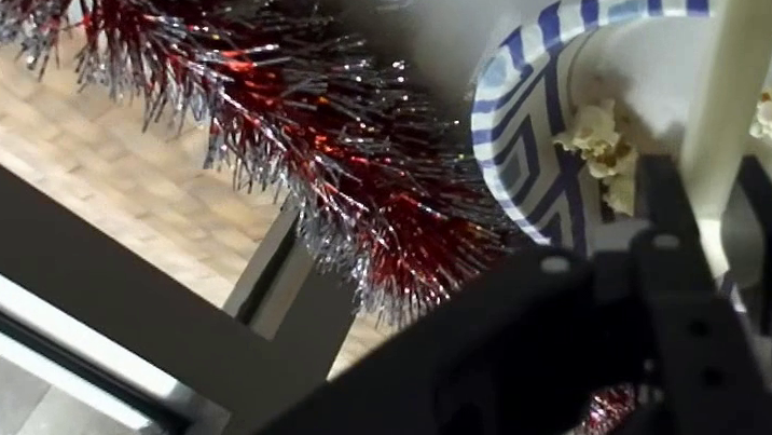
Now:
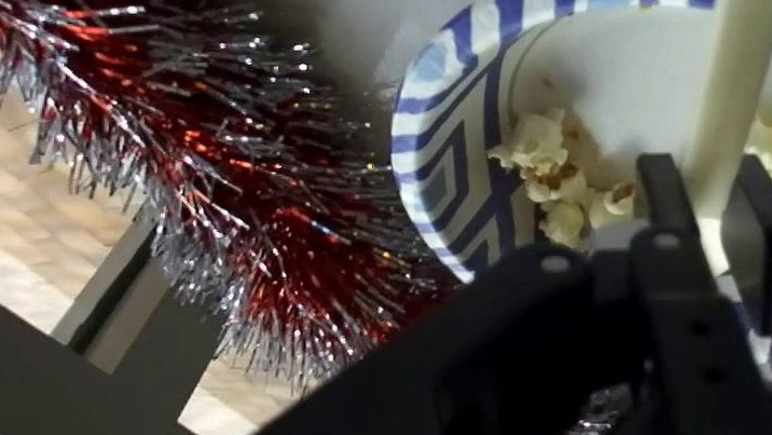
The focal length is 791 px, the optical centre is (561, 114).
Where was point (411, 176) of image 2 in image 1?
[490, 162]
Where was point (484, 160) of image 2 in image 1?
[551, 145]
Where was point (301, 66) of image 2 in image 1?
[399, 79]
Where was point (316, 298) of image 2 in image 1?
[426, 265]
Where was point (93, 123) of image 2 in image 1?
[246, 135]
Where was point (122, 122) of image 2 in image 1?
[268, 132]
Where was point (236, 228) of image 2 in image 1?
[359, 211]
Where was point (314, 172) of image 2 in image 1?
[416, 163]
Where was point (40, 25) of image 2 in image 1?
[205, 64]
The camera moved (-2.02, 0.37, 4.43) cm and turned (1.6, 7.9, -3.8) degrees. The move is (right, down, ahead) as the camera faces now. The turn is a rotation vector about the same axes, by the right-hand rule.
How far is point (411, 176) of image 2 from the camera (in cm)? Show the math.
In image 1: (490, 162)
Lens distortion: small
Corrected for the turn = (490, 162) rotated by (-1.6, -7.9, 3.8) degrees = (374, 177)
Parallax in x = 374 - 411 = -37 px
Pixels from centre = 374 - 561 = -187 px
Depth = (focal length * move right - pixels from centre * move ahead) / parallax = (791 * (-2.02) - (-187) * 4.43) / (-37) = (-1597.82 - (-828.41)) / (-37) = -769.41 / (-37) = 20.8 cm
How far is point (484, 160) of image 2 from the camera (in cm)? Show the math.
In image 1: (551, 145)
Lens distortion: small
Corrected for the turn = (551, 145) rotated by (-1.6, -7.9, 3.8) degrees = (438, 163)
Parallax in x = 438 - 484 = -46 px
Pixels from centre = 438 - 561 = -123 px
Depth = (focal length * move right - pixels from centre * move ahead) / parallax = (791 * (-2.02) - (-123) * 4.43) / (-46) = (-1597.82 - (-544.89)) / (-46) = -1052.93 / (-46) = 22.9 cm
